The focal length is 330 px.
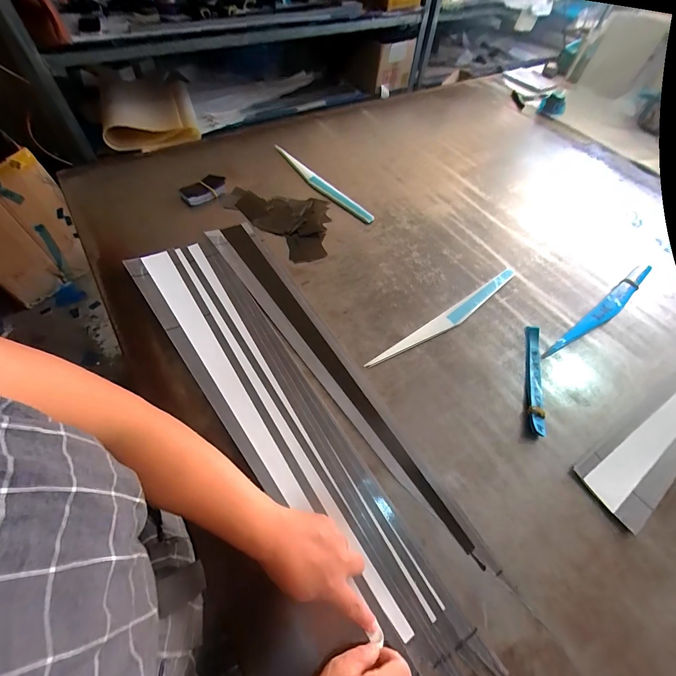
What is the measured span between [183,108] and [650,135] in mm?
2033

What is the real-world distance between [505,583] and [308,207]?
773mm

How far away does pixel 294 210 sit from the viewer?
0.712 m

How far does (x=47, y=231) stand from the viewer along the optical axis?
1.441 metres

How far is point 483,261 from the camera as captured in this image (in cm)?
73.2

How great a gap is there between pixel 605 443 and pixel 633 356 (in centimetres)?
21.2

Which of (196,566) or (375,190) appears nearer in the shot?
(196,566)

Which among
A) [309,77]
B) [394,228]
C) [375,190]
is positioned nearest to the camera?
[394,228]

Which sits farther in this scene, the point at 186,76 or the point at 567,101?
the point at 186,76

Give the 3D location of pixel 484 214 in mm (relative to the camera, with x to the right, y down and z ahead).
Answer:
(365, -309, 817)

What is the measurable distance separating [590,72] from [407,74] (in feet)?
2.861

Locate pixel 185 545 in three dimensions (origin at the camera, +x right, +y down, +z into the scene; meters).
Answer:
(-0.167, 0.227, 0.358)

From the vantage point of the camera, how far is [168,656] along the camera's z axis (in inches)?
11.36

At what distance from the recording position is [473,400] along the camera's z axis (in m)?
0.539

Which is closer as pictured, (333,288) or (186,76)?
(333,288)

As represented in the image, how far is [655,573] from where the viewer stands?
427mm

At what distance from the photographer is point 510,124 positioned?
124.0cm

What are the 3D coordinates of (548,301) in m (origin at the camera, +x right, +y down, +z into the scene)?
(0.433, -0.074, 0.673)

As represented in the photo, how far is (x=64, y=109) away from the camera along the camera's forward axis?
1.339 m

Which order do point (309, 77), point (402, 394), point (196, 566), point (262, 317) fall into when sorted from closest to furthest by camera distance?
1. point (196, 566)
2. point (402, 394)
3. point (262, 317)
4. point (309, 77)

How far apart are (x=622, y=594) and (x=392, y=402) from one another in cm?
36.7

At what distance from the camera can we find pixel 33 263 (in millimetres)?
1499

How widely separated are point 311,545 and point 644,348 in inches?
27.68
